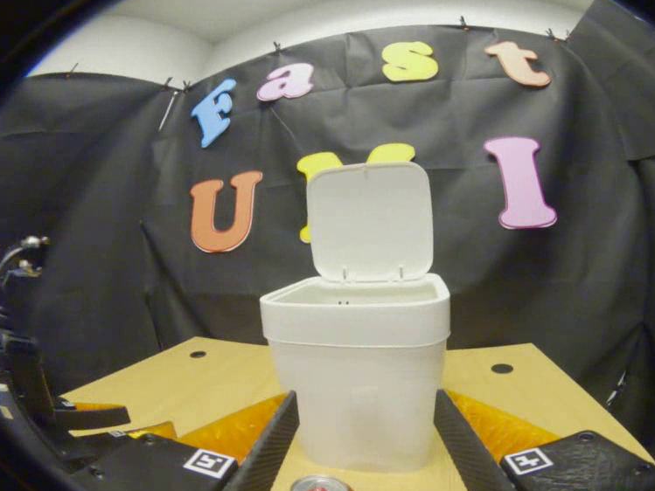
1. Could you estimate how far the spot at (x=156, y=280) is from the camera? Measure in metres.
Approx. 0.995 m
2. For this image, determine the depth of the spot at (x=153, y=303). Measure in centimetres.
Approx. 99.3 cm
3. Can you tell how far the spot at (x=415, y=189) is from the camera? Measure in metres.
Approx. 0.393 m
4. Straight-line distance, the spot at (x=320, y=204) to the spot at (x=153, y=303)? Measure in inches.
Approx. 38.4 in
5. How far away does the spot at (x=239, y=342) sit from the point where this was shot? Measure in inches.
Approx. 34.5 in
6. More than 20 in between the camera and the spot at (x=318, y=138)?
Yep
